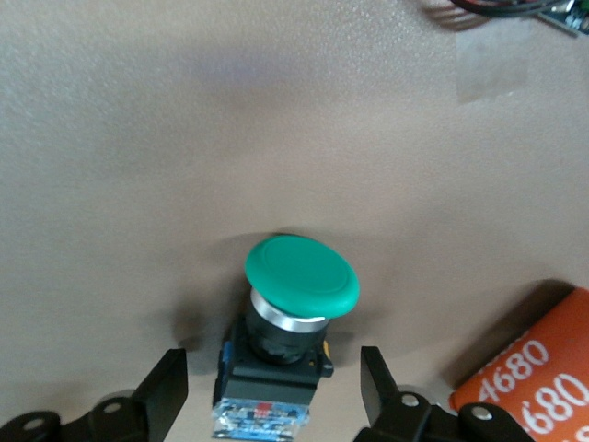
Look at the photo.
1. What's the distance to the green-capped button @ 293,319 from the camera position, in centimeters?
11.2
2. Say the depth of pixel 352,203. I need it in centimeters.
13.0
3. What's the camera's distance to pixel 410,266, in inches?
5.7
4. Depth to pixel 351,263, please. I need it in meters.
0.141
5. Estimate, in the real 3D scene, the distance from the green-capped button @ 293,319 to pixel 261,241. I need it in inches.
1.2
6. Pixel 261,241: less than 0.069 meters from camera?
No
